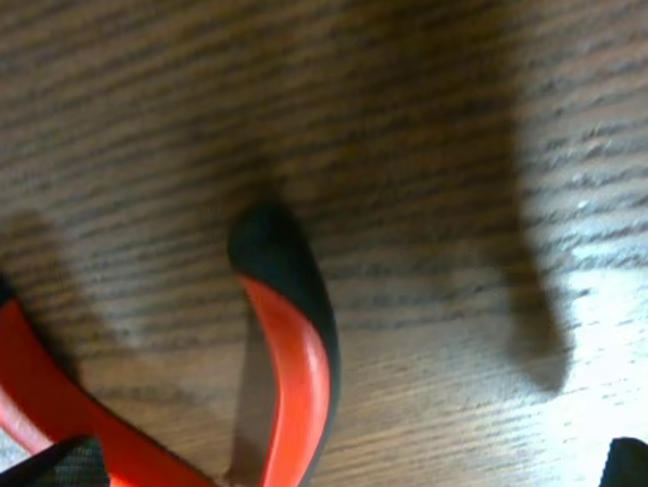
- Is the pliers @ (35, 403) to the gripper's left or to its right?
- left
- how much further does the gripper need to advance to be level with the pliers @ (35, 403)
Report lengths in centimeters.
- 0.5 centimeters
